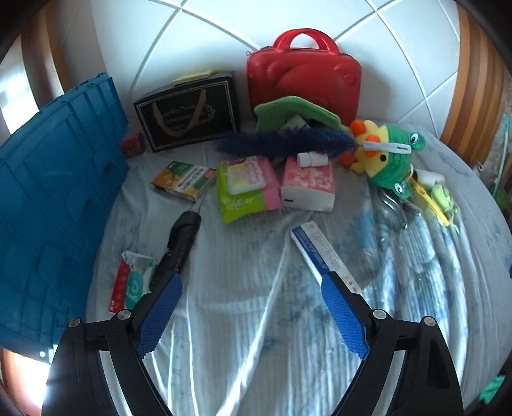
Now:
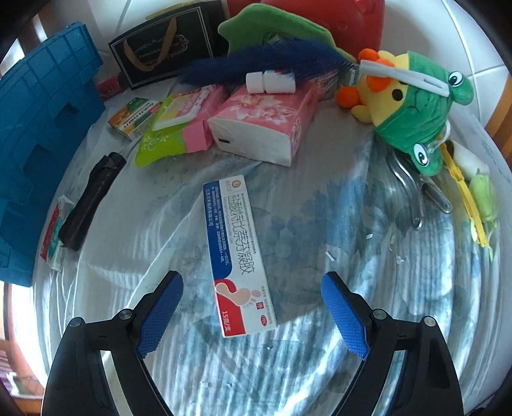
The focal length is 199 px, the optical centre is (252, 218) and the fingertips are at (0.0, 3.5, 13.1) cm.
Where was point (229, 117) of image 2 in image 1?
[297, 186]
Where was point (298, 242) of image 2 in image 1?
[349, 251]
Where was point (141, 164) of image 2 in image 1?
[227, 220]
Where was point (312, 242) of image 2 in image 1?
[356, 249]
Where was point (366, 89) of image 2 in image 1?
[361, 153]
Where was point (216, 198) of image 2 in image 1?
[304, 235]
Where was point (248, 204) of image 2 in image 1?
[323, 236]
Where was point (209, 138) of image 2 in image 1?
[280, 199]
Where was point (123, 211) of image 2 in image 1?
[220, 257]
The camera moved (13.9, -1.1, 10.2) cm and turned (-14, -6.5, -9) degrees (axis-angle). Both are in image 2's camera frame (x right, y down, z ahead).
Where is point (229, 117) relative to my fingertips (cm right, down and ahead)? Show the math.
In image 1: (297, 186)
Lens distortion: large, but it has little effect on this depth
Without the rotation = (297, 186) rotated by (14, 6.5, 9) degrees = (335, 141)
Parallax in x = 335 - 229 = 106 px
Pixels from centre = 335 - 252 = 83 px
Depth = (focal length * move right - pixels from centre * move ahead) / parallax = (199 * 13.9 - 83 * 10.2) / 106 = (2766.1 - 846.6) / 106 = 1919.5 / 106 = 18.1 cm
Right of the camera ~ -2.3 cm
Down from the camera ~ -10.2 cm
From the fingertips = (right, down, depth) - fingertips = (-2.3, -10.2, 18.1) - (0.0, 3.5, 13.1) = (-2.3, -13.7, 5.0) cm
Is that point where the fingertips would close? no
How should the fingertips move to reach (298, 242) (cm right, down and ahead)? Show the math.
In image 1: (349, 251)
Lens distortion: too large to triangulate
Depth ~ 16.7 cm
Right of the camera = (x - centre x) * depth / focal length = (298 - 252) * 16.7 / 199 = 3.9 cm
Down from the camera = (y - centre y) * depth / focal length = (242 - 218) * 16.7 / 199 = 2.0 cm
From the fingertips = (right, down, depth) - fingertips = (3.9, 2.0, 16.7) - (0.0, 3.5, 13.1) = (3.9, -1.5, 3.6) cm
Is that point where the fingertips would close? no
